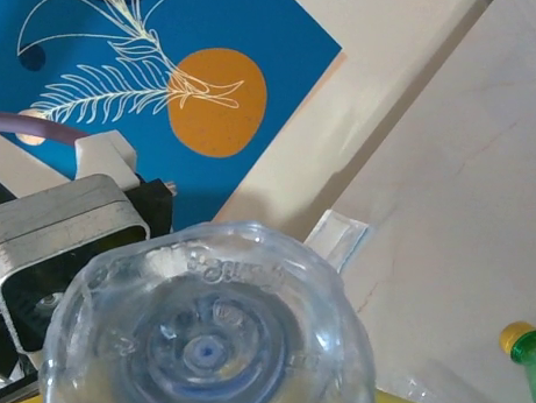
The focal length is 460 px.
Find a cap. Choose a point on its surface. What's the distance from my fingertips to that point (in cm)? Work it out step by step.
Where the fingertips would meet: pixel (224, 402), depth ~ 9.4 cm
Cap: pixel (517, 329), depth ~ 35.9 cm
Forward = object depth - fingertip depth = 35.9 - 9.4 = 26.5 cm
Right of the fingertips ~ 23.7 cm
Down from the fingertips ~ 3.8 cm
Total distance = sqrt(forward**2 + right**2 + down**2) = sqrt(26.5**2 + 23.7**2 + 3.8**2) = 35.8 cm
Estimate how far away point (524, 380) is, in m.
0.38
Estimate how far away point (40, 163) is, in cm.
66.0
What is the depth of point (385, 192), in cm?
65.1
